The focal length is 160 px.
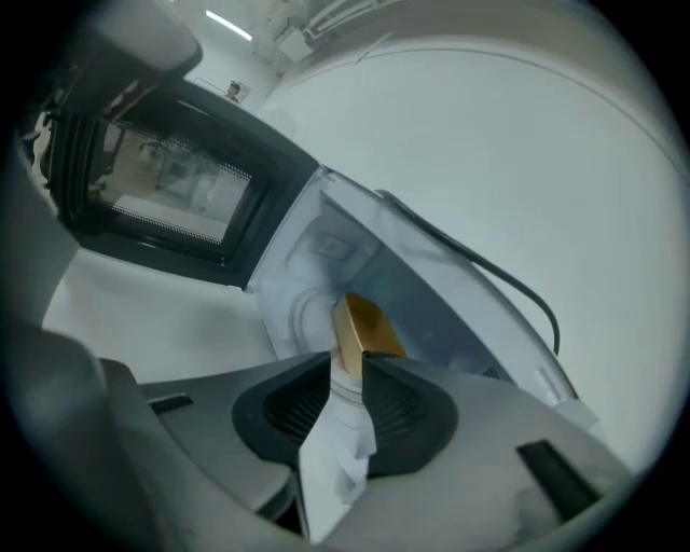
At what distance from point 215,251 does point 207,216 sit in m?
0.05

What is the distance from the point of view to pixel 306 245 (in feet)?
0.95

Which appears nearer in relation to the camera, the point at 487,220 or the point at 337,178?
the point at 337,178

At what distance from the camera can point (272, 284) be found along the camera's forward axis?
0.28m

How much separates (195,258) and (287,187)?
6.27 inches

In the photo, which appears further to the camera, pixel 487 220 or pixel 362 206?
pixel 487 220

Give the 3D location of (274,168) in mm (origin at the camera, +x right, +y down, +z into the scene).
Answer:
(-87, -127, 168)

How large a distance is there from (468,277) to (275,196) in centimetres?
22.8

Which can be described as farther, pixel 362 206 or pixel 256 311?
pixel 256 311

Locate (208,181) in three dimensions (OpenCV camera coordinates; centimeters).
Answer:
(-16.7, -11.2, 14.7)

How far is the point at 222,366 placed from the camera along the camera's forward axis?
0.501ft

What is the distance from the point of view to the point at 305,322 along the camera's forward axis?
0.912 feet

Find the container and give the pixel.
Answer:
(367, 322)

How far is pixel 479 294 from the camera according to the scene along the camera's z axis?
0.10 meters

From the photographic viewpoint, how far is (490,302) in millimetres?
93

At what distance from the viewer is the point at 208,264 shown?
0.19m

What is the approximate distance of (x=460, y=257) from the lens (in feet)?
0.35

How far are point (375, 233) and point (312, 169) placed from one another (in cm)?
12.7
